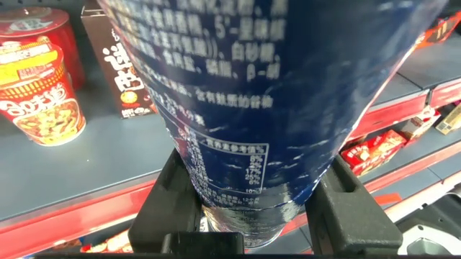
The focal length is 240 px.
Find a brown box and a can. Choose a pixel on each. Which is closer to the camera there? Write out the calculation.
Brown box: pixel (133, 101), depth ≈ 32.8 cm
Can: pixel (39, 104), depth ≈ 25.6 cm
Compare the depths: 25.6 < 32.8
Closer: can
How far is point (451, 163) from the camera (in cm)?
118.7
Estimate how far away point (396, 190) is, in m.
1.068
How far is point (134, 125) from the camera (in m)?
0.339
